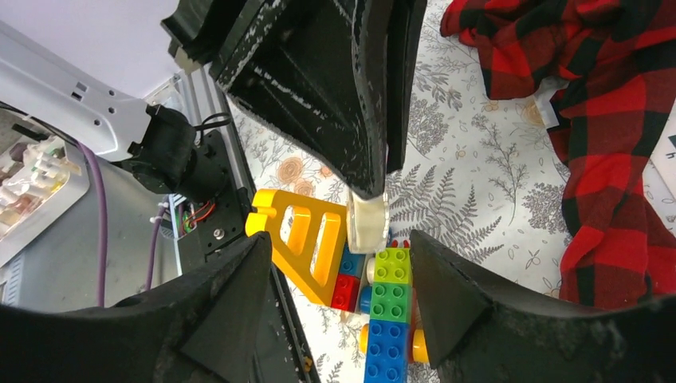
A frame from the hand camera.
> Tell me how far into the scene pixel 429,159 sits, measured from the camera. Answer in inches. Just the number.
15.3
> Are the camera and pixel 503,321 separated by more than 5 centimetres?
yes
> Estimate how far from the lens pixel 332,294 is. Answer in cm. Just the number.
31.8
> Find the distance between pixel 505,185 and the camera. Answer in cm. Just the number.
34.5
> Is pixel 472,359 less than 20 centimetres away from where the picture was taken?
yes
